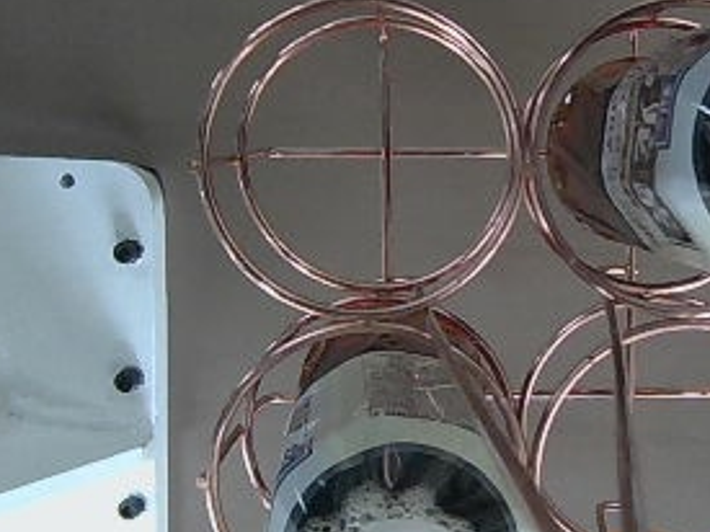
[INFO] the spot at pixel (509, 499) depth from viewpoint (m): 0.272
[INFO] 3D distance between the spot at pixel (112, 6) and the spot at pixel (140, 246) (m): 0.108
[INFO] depth of the spot at pixel (99, 143) (m): 0.563
[INFO] the spot at pixel (688, 156) depth value (m): 0.268
[INFO] depth reading for the spot at pixel (143, 468) (m): 0.576
[INFO] the spot at pixel (112, 6) depth value (m): 0.550
[INFO] the spot at pixel (140, 246) distance from viewpoint (m): 0.555
